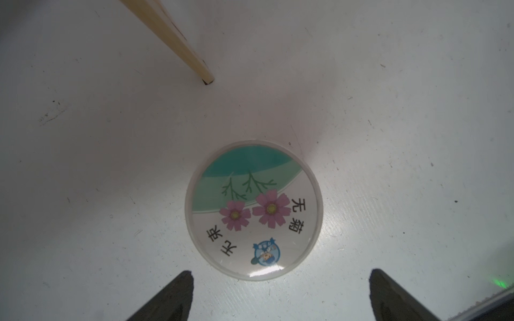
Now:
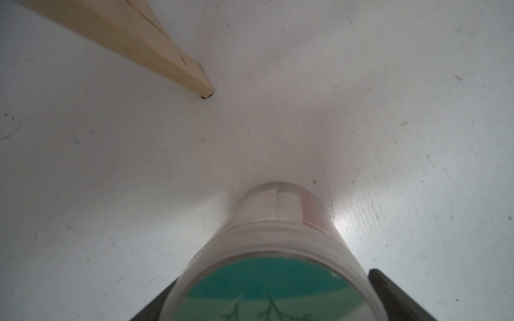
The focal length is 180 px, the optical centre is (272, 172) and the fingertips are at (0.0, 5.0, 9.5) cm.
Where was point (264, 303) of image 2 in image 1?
[246, 175]
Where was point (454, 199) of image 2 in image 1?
[391, 152]
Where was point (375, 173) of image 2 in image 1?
[333, 135]
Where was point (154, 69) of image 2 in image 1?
[177, 56]
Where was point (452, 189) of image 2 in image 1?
[389, 144]
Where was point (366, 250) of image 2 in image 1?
[331, 195]
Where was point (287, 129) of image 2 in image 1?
[268, 105]
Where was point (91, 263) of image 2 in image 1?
[114, 220]
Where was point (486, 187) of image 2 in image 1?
[412, 142]
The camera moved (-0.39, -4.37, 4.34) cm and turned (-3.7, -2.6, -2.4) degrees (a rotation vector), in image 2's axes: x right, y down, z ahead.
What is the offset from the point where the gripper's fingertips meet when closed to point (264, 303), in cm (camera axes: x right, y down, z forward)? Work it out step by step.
Same point in image 1: (246, 175)
Lens distortion: small
With the camera's turn undone = (246, 175) rotated by (3.7, 2.6, 2.4) degrees = (254, 162)
Disparity in y = 162 − 303 = -141 px
Pixels from centre = 162 − 172 = -10 px
Depth = (focal length × move down − pixels from centre × move ahead) / disparity = (180 × (-4.37) − (-10) × 4.34) / (-141) = (-786.6 − (-43.4)) / (-141) = -743.2 / (-141) = 5.3 cm
Right of the camera ≈ -0.3 cm
Down from the camera ≈ 3.6 cm
From the fingertips = (right, down, depth) − fingertips = (-0.3, 3.6, 5.3) − (0.0, 5.0, 9.5) = (-0.3, -1.4, -4.2) cm
Between the fingers? no
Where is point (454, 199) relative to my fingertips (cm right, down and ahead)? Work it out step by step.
Same point in image 1: (391, 152)
Lens distortion: small
With the camera's turn undone = (391, 152) rotated by (3.7, 2.6, 2.4) degrees = (405, 145)
Disparity in y = 145 − 199 = -54 px
Pixels from centre = 145 − 172 = -27 px
Depth = (focal length × move down − pixels from centre × move ahead) / disparity = (180 × (-4.37) − (-27) × 4.34) / (-54) = (-786.6 − (-117.18)) / (-54) = -669.42 / (-54) = 12.4 cm
Right of the camera ≈ 12.5 cm
Down from the camera ≈ 1.7 cm
From the fingertips = (right, down, depth) − fingertips = (12.5, 1.7, 12.4) − (0.0, 5.0, 9.5) = (12.5, -3.3, 2.9) cm
Between the fingers? no
